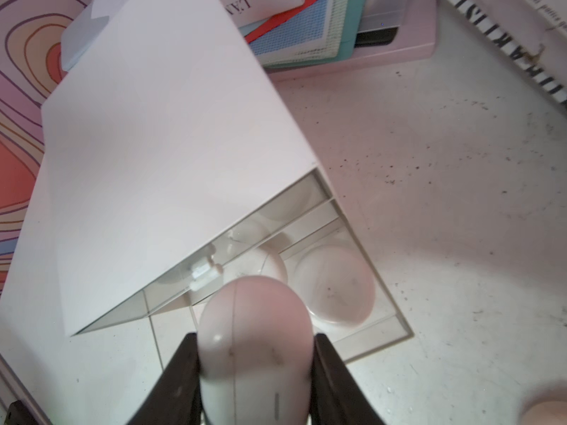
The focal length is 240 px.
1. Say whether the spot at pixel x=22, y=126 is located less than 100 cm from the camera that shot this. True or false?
true
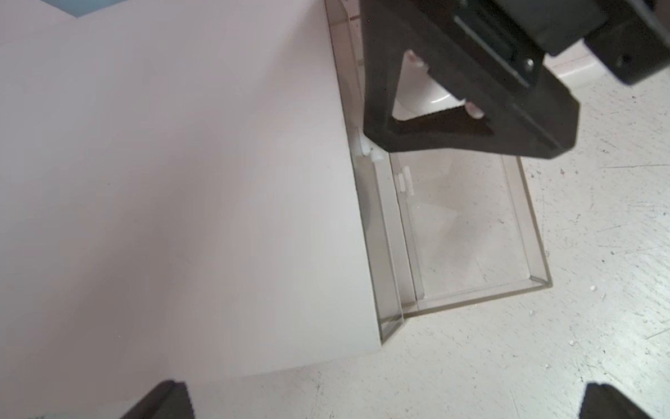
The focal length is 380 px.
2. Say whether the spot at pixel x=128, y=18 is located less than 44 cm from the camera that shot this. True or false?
true
